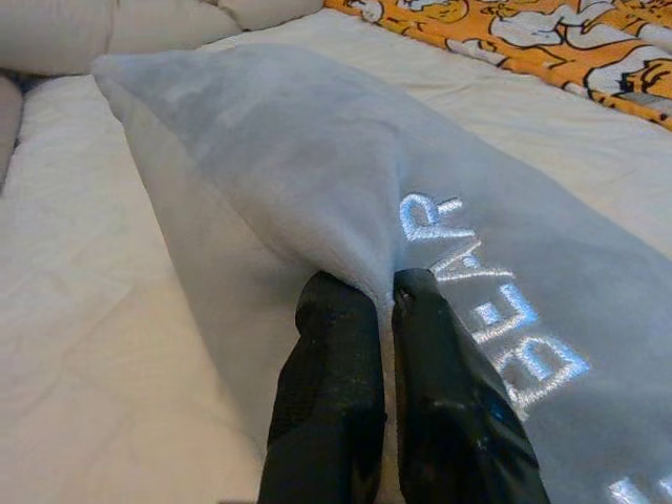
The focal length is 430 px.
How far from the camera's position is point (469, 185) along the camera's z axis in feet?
0.44

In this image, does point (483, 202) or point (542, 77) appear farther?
point (542, 77)

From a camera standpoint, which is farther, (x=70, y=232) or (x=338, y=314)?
(x=70, y=232)

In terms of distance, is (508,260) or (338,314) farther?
(508,260)

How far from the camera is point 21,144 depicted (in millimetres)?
642

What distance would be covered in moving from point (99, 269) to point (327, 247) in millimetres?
412

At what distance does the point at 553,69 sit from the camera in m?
0.64

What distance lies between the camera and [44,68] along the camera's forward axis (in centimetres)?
81.8

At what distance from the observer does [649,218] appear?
1.342 ft

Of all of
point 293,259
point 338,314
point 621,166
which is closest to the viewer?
point 338,314

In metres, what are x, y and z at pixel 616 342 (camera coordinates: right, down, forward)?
(0.070, 0.022, 0.109)

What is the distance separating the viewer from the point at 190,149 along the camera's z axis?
0.17 metres

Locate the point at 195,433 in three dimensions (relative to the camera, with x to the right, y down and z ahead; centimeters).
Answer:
(-9.7, 12.1, 29.2)

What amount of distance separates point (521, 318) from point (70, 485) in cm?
30.2

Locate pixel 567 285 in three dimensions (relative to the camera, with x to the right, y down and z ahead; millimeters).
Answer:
(62, 8, 117)

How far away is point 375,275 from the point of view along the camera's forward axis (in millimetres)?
81

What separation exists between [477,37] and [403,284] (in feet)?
2.70

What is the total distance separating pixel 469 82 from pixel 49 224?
600mm

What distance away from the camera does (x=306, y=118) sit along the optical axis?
0.476 ft

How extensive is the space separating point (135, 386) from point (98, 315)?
3.70 inches

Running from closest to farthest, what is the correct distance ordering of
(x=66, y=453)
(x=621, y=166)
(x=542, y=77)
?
(x=66, y=453)
(x=621, y=166)
(x=542, y=77)

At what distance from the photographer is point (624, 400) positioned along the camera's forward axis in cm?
9.8

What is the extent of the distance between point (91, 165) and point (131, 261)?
0.23 metres
